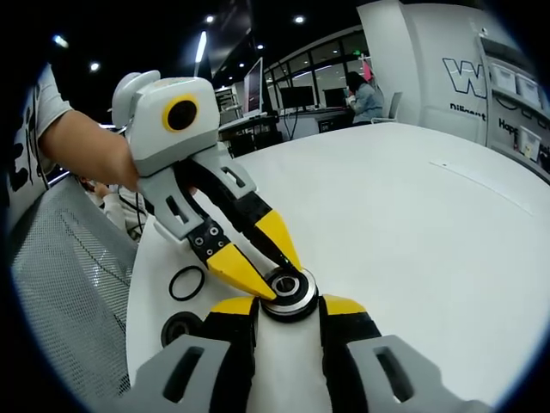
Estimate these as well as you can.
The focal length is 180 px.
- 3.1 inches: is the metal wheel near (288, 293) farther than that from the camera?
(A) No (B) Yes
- B
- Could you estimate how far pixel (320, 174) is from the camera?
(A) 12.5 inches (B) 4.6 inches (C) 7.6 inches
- A
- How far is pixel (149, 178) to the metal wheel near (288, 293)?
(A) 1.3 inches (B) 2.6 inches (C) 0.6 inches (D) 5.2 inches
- D
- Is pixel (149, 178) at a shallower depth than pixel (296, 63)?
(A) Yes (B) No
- A
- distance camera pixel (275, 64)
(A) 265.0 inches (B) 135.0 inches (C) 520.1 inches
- B
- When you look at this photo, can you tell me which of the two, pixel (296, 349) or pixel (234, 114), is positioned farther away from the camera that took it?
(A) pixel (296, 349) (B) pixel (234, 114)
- B
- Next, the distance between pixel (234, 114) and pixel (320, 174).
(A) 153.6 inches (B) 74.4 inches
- A
